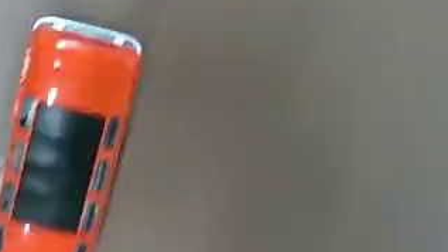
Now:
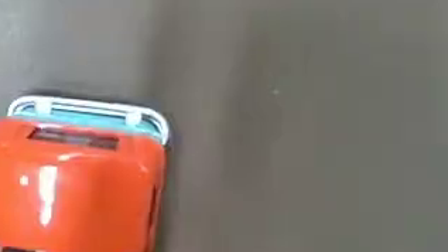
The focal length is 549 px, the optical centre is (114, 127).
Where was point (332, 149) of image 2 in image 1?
[245, 79]
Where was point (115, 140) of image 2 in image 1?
[115, 44]
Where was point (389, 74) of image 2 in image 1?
[286, 35]
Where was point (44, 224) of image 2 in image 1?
[68, 87]
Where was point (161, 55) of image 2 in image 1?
[143, 2]
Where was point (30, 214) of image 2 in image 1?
[60, 80]
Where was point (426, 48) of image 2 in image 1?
[310, 22]
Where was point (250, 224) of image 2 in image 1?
[187, 123]
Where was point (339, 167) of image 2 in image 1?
[248, 92]
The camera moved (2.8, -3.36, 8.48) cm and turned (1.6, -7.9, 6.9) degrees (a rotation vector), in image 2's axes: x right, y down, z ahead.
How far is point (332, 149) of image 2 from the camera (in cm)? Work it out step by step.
In image 1: (245, 79)
Lens distortion: small
Corrected for the turn = (245, 79) rotated by (-1.6, 7.9, -6.9) degrees = (321, 72)
Parallax in y = 72 - 149 = -77 px
Pixels from centre = 72 - 127 = -55 px
Depth = (focal length · move down - pixels from centre · move ahead) / parallax = (549 · (-3.36) - (-55) · 8.48) / (-77) = (-1844.64 - (-466.4)) / (-77) = -1378.24 / (-77) = 17.9 cm
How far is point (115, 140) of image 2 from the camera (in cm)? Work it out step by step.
In image 1: (115, 44)
Lens distortion: small
Corrected for the turn = (115, 44) rotated by (-1.6, 7.9, -6.9) degrees = (182, 55)
Parallax in y = 55 - 140 = -85 px
Pixels from centre = 55 - 127 = -72 px
Depth = (focal length · move down - pixels from centre · move ahead) / parallax = (549 · (-3.36) - (-72) · 8.48) / (-85) = (-1844.64 - (-610.56)) / (-85) = -1234.08 / (-85) = 14.5 cm
